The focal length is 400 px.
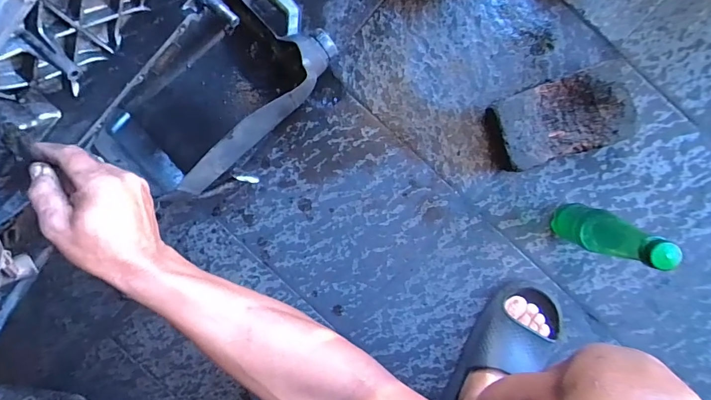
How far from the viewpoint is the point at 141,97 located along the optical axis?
1.936ft

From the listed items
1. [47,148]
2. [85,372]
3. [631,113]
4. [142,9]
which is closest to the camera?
[47,148]

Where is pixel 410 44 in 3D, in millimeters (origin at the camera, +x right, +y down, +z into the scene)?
(81, -229, 590)

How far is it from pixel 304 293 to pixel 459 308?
0.249 metres

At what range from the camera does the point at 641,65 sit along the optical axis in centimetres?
55.0

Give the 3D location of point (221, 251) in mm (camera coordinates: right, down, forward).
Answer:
(-220, 85, 658)

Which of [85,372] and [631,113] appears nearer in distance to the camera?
[631,113]

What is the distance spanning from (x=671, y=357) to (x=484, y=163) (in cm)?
42.6

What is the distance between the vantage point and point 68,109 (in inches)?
16.15

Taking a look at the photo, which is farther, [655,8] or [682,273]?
[682,273]

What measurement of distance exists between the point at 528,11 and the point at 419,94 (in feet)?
0.622

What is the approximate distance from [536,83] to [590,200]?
18.9 centimetres

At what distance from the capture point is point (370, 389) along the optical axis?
1.117 ft

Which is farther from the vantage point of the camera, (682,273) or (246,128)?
(682,273)

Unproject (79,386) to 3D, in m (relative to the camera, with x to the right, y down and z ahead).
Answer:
(-0.490, 0.331, 0.709)

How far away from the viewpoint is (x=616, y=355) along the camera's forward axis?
27.8 centimetres

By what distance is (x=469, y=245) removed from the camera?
61.6 cm

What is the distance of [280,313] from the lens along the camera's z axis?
37.1 cm

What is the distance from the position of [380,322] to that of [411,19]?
468 mm

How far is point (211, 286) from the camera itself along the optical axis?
0.363 meters

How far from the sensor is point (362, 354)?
1.208 feet

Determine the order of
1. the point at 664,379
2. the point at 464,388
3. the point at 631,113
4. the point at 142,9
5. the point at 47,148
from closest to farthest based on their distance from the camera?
the point at 664,379 < the point at 47,148 < the point at 142,9 < the point at 631,113 < the point at 464,388

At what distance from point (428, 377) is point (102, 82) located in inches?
23.76
